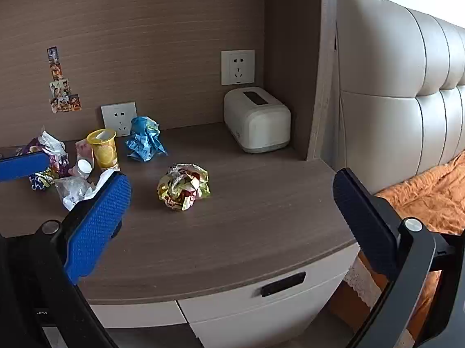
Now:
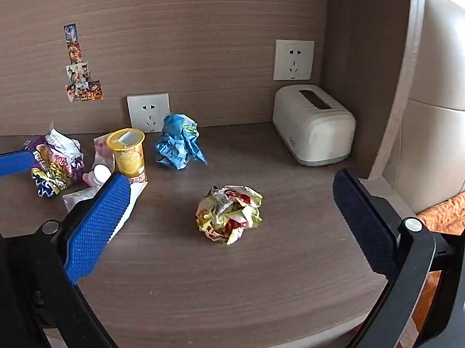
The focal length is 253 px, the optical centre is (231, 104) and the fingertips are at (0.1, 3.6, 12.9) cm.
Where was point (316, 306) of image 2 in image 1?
[257, 256]
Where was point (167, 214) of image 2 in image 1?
[136, 193]
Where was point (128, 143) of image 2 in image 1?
[103, 139]
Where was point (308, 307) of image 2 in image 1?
[250, 256]
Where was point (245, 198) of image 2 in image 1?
[195, 175]
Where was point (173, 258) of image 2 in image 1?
[141, 225]
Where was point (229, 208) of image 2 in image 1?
[181, 181]
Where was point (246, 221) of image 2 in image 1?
[195, 191]
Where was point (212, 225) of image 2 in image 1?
[169, 195]
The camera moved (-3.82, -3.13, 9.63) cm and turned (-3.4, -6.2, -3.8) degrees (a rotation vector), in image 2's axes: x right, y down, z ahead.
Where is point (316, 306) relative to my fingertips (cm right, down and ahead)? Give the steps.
Same point in image 1: (257, 256)
Lens distortion: too large to triangulate
Estimated depth ~ 19.0 cm
Right of the camera ~ 8.9 cm
Down from the camera ~ 21.4 cm
From the fingertips = (right, down, depth) - fingertips = (8.9, 21.4, 19.0) - (0.1, 3.6, 12.9) = (8.8, 17.8, 6.1) cm
Is that point where the fingertips would close? no
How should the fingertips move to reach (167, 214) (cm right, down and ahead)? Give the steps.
Same point in image 1: (136, 193)
Lens distortion: large, but it mostly cancels out here
Without the rotation = (136, 193) rotated by (3.4, 6.2, 3.8) degrees = (163, 169)
Disparity in y = 169 - 214 = -45 px
Pixels from centre = 169 - 104 = 65 px
Depth = (focal length * move down - pixels from centre * move ahead) / disparity = (253 * (-3.13) - 65 * 9.63) / (-45) = (-791.89 - 625.95) / (-45) = -1417.84 / (-45) = 31.5 cm
Right of the camera ~ -8.9 cm
Down from the camera ~ 15.2 cm
From the fingertips = (right, down, depth) - fingertips = (-8.9, 15.2, 31.5) - (0.1, 3.6, 12.9) = (-9.0, 11.6, 18.6) cm
Is that point where the fingertips would close? no
